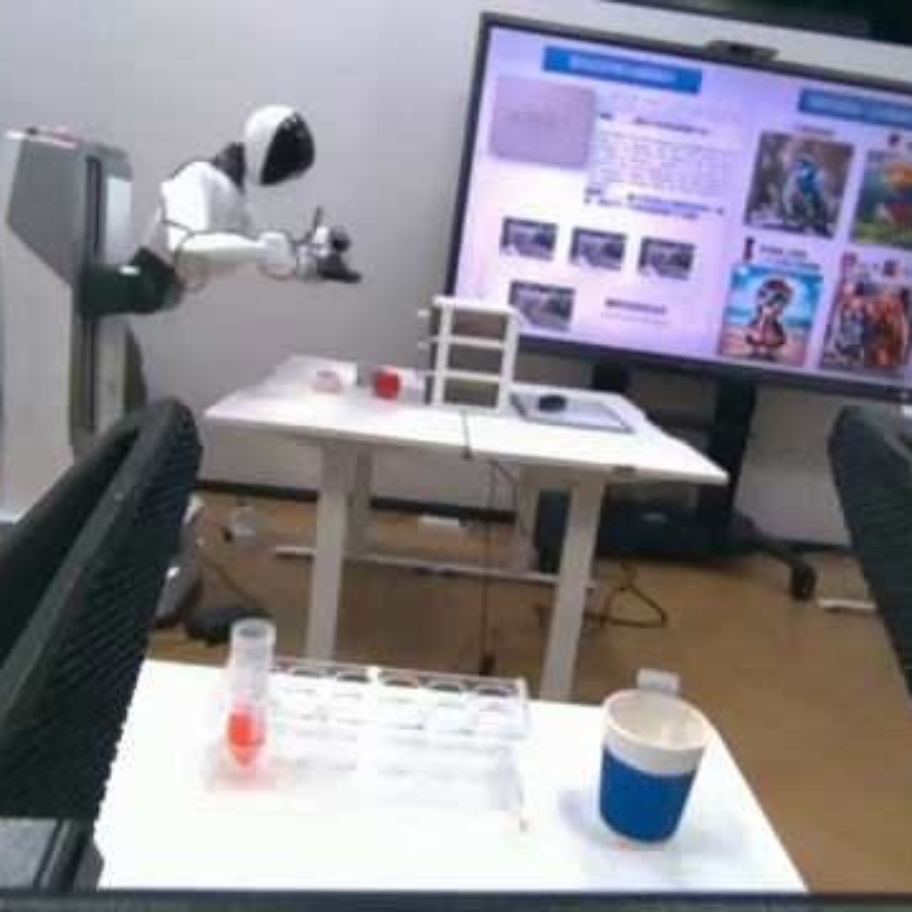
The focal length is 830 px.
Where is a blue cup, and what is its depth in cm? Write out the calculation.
Pixel: (657, 730)
Opposite edges: (651, 842), (657, 695)
Apparent size = sqrt((657 - 651)^2 + (842 - 695)^2) = 147 px
Physical size ≈ 10.4 cm
Distance = focal length * physical size / apparent size = 830 * 10.4 / 147 = 58.7 cm
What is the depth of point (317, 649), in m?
2.050
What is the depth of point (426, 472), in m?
3.764
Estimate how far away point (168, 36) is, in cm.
317.1
